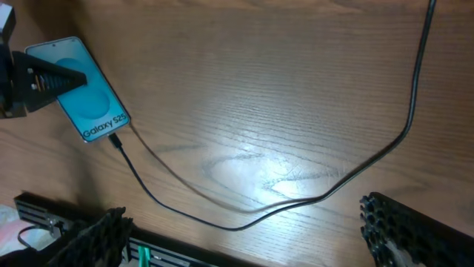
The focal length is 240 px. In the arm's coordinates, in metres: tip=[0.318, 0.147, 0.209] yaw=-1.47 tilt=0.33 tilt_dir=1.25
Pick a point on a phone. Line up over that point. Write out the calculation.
Phone: pixel (91, 104)
Where the gripper would land: (289, 111)
Gap right in the image ≈ -0.274 m
Gap up in the image ≈ -0.001 m
Image right, in the arm's axes = (cos(yaw), sin(yaw)) = (cos(-1.47), sin(-1.47)) = (0.101, -0.995)
Image up, in the arm's axes = (-sin(yaw), cos(yaw)) = (0.995, 0.101)
Move = gap right × image right + gap up × image up = -0.274 × (0.101, -0.995) + (-0.001) × (0.995, 0.101) = (-0.029, 0.273) m
New position = tip + move = (0.318, 0.147) + (-0.029, 0.273) = (0.289, 0.420) m
Length of the move = √((-0.029)² + 0.273²) = 0.275 m
Lined up to begin with (within 0.02 m)? 0.275 ≥ 0.02, so no
